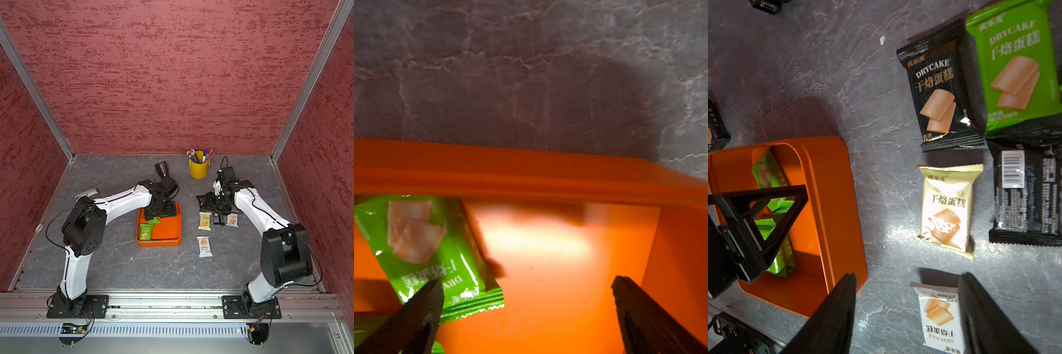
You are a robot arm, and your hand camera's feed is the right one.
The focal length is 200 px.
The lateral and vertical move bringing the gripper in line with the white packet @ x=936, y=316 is 32 millimetres to the right and 127 millimetres down.
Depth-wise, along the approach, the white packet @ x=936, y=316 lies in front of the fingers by 60 millimetres.
